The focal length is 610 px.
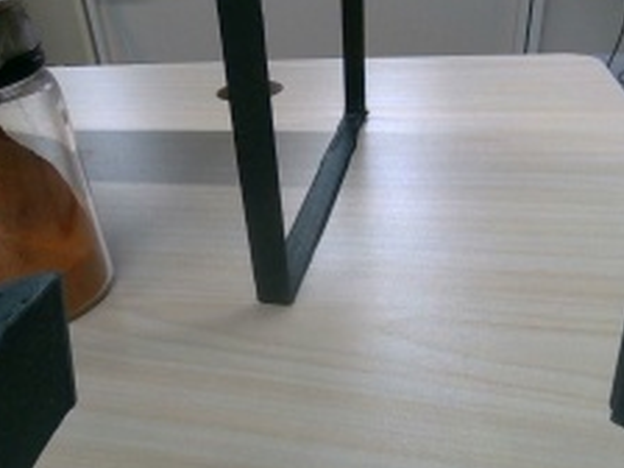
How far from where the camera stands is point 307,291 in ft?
0.659

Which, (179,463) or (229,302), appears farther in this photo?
(229,302)

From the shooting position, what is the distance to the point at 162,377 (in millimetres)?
167

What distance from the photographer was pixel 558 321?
0.595ft

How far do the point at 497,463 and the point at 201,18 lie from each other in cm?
163.1

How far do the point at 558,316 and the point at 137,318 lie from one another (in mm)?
129

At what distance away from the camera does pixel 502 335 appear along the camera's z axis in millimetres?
178

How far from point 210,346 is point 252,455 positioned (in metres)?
0.043

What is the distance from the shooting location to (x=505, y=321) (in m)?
0.183

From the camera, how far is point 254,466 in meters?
0.140

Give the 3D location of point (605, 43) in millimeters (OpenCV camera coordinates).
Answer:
(641, -417, 1365)

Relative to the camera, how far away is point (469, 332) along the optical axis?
0.179 m

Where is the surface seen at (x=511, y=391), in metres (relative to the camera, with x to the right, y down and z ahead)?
(0.051, 0.041, 0.158)

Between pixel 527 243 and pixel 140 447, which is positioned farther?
pixel 527 243

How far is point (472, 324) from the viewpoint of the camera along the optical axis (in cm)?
18.3

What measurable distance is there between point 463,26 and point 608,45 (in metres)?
0.313

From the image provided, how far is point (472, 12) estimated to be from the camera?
1.405 meters

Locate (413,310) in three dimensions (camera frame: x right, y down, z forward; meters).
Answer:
(0.031, 0.024, 0.190)

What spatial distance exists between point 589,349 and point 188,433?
11.1 cm

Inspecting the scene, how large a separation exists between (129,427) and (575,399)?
0.370 ft

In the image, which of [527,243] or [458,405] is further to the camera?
[527,243]
